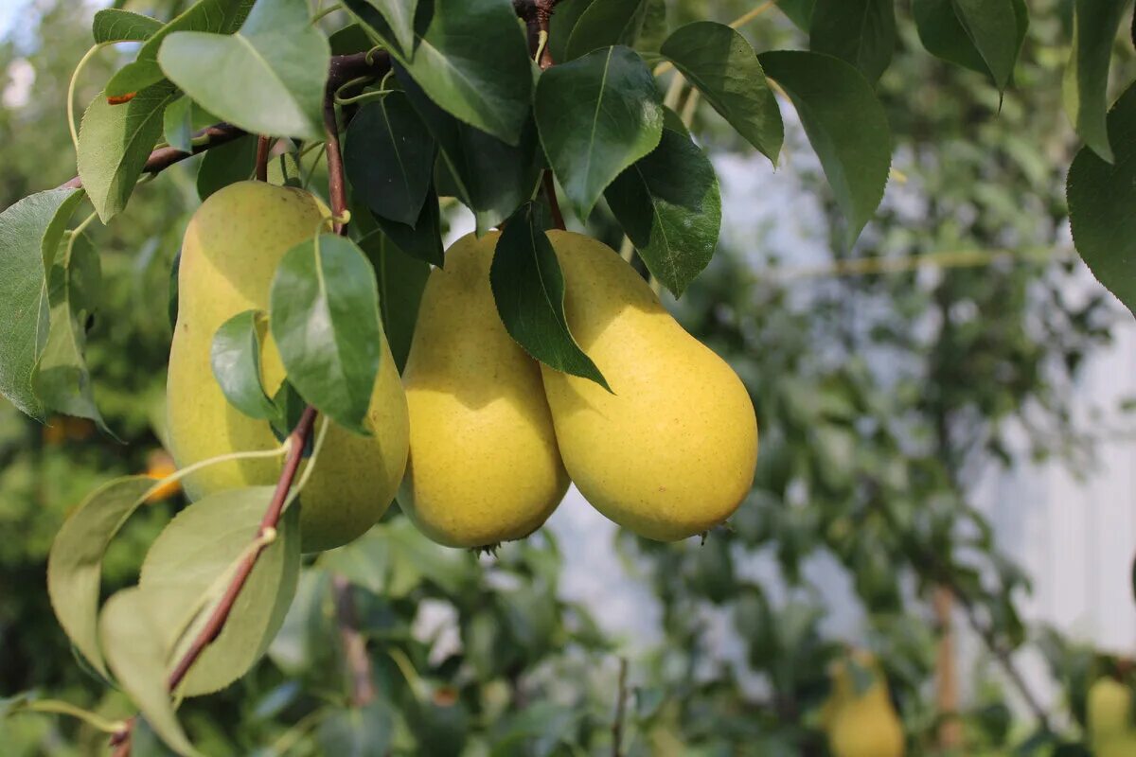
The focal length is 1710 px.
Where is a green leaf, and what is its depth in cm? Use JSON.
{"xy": [206, 576], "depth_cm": 44.6}
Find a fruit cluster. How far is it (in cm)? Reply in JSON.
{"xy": [468, 395], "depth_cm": 54.8}
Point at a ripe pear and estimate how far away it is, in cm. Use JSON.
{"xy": [200, 403], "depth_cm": 50.7}
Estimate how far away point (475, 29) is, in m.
0.479
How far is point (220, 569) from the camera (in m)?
0.449
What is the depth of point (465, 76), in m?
0.475
